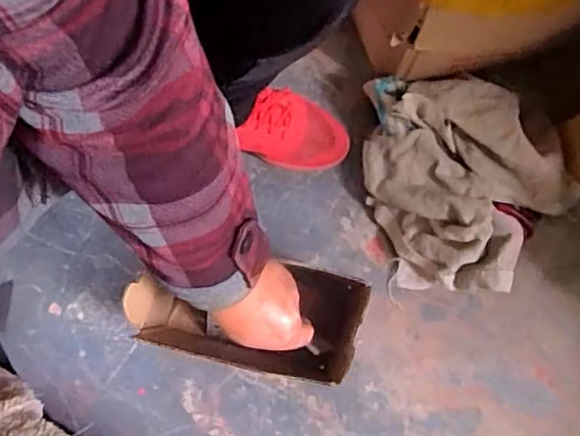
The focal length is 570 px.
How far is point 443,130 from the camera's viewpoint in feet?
2.117

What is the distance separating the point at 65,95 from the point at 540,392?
25.65 inches

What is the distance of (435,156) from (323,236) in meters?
0.165

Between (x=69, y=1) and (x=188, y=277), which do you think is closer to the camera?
(x=69, y=1)

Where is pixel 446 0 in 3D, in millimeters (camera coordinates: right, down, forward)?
(141, -196, 516)

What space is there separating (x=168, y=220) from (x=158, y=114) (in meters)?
0.082

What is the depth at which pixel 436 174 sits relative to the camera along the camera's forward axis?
2.121 feet

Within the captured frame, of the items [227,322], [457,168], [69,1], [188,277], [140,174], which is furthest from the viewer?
[457,168]

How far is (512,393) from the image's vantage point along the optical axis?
2.243 ft

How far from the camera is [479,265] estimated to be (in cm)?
63.5

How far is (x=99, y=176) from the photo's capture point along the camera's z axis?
0.965 feet

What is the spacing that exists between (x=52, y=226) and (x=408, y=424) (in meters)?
0.487

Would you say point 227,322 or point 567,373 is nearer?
point 227,322

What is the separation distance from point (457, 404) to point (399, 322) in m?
0.114

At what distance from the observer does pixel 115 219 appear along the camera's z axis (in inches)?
13.10

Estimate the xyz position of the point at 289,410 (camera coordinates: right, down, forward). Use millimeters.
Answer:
(-1, 225, 672)

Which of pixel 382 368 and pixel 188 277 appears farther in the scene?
pixel 382 368

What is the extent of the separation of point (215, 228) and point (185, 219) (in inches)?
1.14

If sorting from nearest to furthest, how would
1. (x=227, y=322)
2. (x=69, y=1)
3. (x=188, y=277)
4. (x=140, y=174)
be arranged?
1. (x=69, y=1)
2. (x=140, y=174)
3. (x=188, y=277)
4. (x=227, y=322)

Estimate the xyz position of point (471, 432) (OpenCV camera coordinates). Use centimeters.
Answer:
(21.1, 25.0, 67.7)

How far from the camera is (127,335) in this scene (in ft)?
2.225

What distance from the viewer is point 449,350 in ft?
2.256

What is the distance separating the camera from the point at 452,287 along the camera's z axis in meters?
0.662
